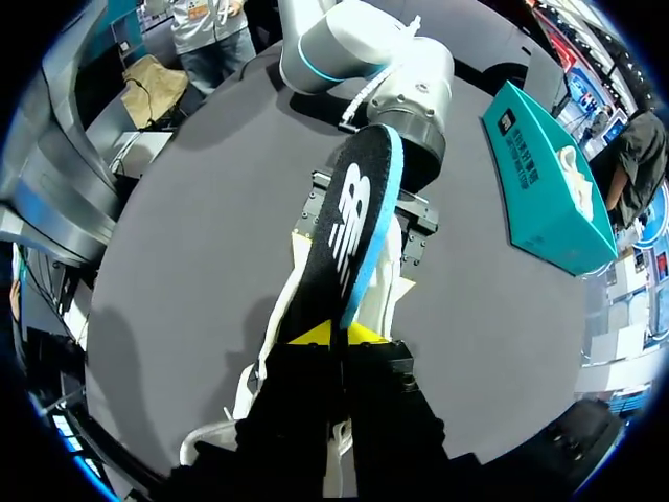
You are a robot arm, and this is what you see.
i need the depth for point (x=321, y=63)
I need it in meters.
approx. 0.213 m
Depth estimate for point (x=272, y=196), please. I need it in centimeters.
approx. 26.2 cm
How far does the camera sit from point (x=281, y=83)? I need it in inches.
approx. 14.2 in
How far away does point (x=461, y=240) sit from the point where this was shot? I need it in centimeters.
approx. 27.3 cm
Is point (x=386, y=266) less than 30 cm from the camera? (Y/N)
Y
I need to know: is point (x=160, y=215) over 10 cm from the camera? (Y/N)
Y
